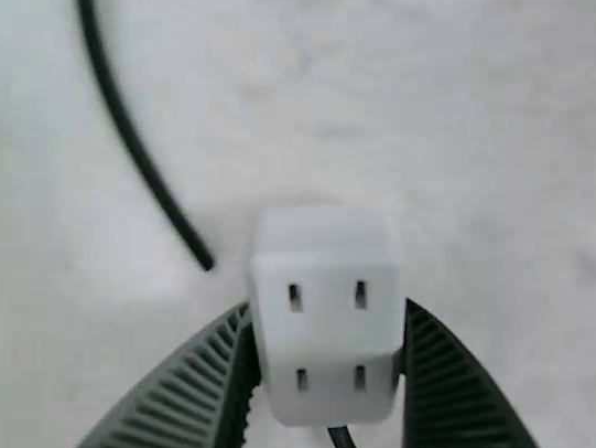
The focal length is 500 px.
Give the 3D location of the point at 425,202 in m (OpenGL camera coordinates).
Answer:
(0.028, 0.005, -0.108)

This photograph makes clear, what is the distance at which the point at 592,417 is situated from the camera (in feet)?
0.479

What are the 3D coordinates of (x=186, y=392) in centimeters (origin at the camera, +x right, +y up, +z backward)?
(-2.1, -3.1, -9.5)

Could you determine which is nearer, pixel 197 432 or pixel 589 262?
pixel 197 432

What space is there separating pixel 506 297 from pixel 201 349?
74 millimetres

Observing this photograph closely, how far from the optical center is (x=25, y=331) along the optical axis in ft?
0.393

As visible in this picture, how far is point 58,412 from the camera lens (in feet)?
0.437

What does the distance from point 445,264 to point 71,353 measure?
3.66 inches

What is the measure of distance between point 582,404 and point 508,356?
0.105 ft

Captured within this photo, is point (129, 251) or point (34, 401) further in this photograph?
point (34, 401)

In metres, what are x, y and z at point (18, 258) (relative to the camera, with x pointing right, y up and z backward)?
(-0.061, -0.008, -0.110)

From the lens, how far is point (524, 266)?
0.119 metres

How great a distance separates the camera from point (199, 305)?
0.119 m

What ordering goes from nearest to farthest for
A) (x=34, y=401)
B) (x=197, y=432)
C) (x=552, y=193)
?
(x=197, y=432) < (x=552, y=193) < (x=34, y=401)

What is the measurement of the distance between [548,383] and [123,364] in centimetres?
11.3

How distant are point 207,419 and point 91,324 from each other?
4.6 cm

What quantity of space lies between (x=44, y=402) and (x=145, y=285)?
47mm

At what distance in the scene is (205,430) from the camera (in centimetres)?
8.9

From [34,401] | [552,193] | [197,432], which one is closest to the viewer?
[197,432]

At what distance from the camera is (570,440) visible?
15.0 cm

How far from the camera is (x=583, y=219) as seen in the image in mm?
113

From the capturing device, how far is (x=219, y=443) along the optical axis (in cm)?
8.8
